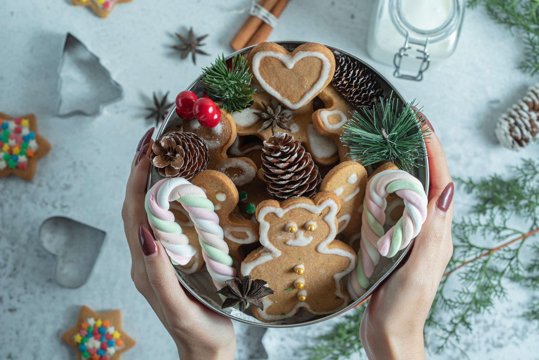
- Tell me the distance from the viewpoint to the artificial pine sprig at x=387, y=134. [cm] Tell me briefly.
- 34.2 cm from the camera.
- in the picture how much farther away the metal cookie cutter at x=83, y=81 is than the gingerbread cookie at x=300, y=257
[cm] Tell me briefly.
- The metal cookie cutter at x=83, y=81 is 15.4 cm farther back.
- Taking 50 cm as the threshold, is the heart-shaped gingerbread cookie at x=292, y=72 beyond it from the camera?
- no
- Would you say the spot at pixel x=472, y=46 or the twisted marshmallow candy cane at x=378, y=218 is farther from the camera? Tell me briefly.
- That's the spot at pixel x=472, y=46.
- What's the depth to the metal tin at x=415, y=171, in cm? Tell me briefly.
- About 36.4 cm.
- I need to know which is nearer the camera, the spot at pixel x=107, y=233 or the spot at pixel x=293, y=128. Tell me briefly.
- The spot at pixel x=293, y=128, by the look of it.
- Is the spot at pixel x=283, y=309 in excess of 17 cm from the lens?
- yes
